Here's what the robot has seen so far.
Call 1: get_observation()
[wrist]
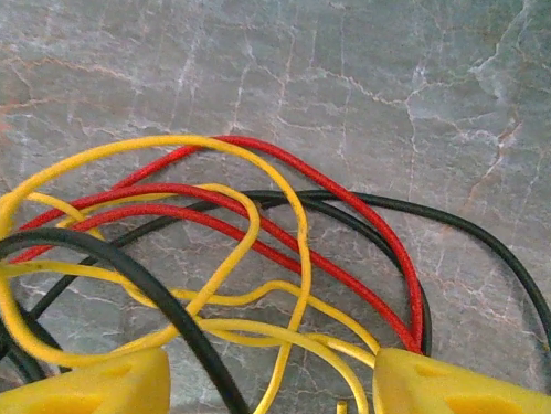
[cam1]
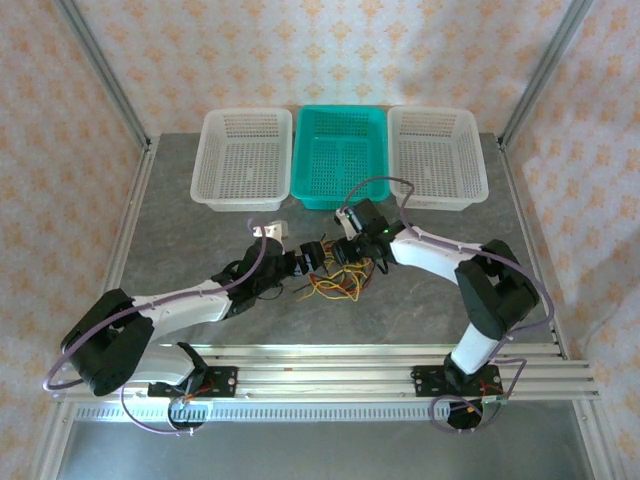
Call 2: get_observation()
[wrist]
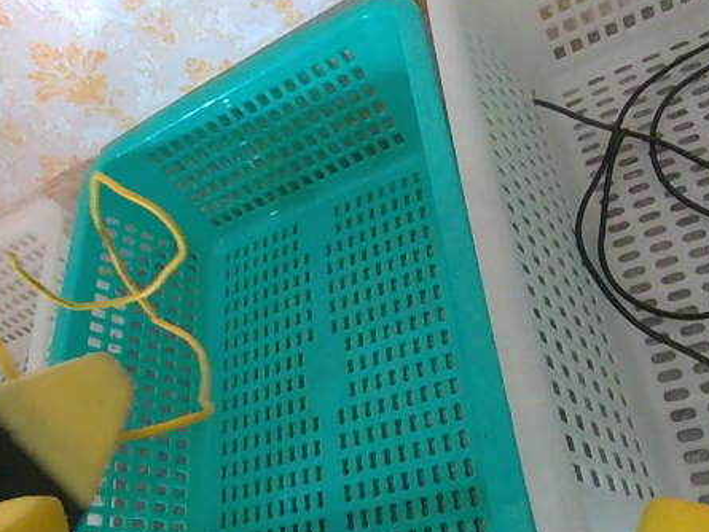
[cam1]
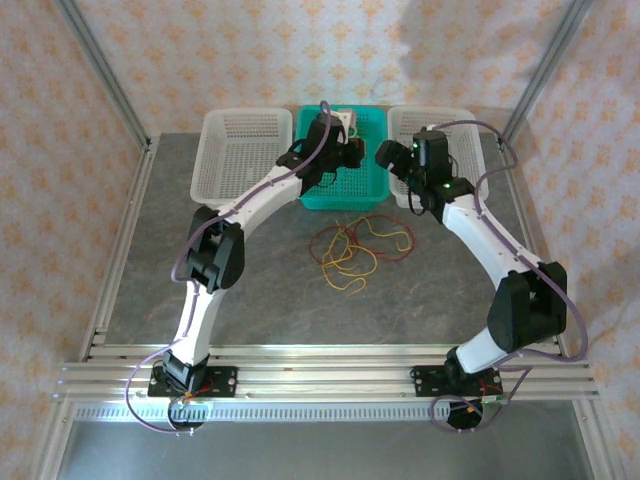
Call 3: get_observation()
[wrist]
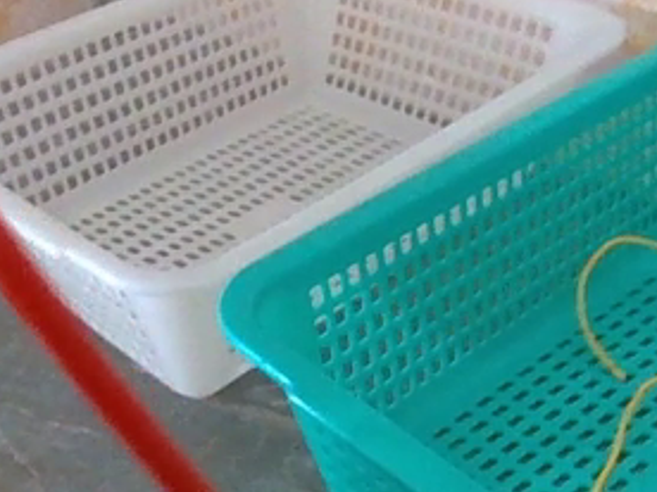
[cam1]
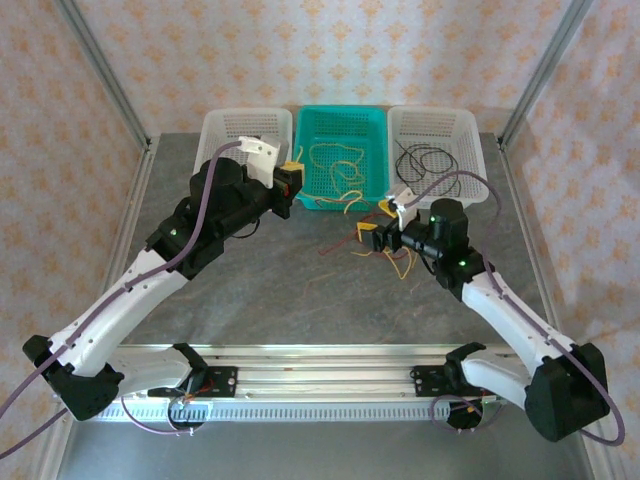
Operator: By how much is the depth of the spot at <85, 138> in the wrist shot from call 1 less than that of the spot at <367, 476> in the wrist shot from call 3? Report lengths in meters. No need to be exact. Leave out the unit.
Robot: 0.19
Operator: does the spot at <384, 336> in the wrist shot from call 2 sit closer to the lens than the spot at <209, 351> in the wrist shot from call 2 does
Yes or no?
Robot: yes
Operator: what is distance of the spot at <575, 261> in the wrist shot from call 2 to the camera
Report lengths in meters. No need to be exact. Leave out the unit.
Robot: 0.31
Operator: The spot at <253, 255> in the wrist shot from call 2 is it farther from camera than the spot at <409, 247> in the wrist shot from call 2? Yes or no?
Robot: yes
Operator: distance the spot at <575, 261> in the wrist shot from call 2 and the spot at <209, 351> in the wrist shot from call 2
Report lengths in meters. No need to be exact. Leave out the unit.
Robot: 0.26
